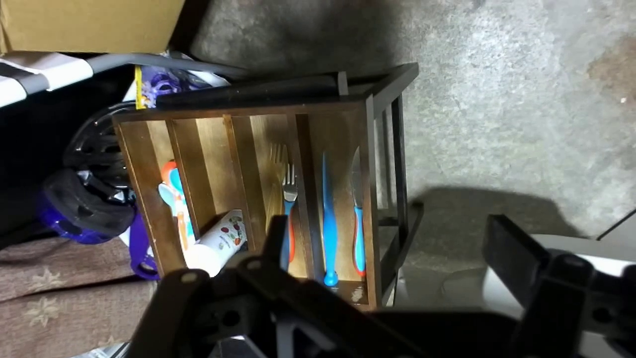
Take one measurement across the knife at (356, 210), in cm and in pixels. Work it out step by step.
True span ~ 14.3 cm
Endpoints: (355, 153), (359, 275)
Span in the image = sqrt((359 - 355)**2 + (275 - 153)**2) = 122 px
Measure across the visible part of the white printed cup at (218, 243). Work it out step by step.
True span ~ 3.9 cm
Endpoints: (208, 231), (230, 257)
Span in the image = sqrt((230 - 208)**2 + (257 - 231)**2) = 34 px
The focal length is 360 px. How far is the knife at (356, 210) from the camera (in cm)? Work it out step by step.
Distance from the camera = focal length * true span / span in the image = 360 * 14.3 / 122 = 42.2 cm
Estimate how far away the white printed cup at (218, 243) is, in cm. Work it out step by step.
Distance from the camera = focal length * true span / span in the image = 360 * 3.9 / 34 = 41.3 cm
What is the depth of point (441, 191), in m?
1.076
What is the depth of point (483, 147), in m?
1.011
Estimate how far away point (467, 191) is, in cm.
105.9
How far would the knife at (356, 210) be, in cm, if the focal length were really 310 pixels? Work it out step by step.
Distance from the camera = focal length * true span / span in the image = 310 * 14.3 / 122 = 36.3 cm
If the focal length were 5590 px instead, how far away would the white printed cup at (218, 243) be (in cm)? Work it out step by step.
Distance from the camera = focal length * true span / span in the image = 5590 * 3.9 / 34 = 641.2 cm
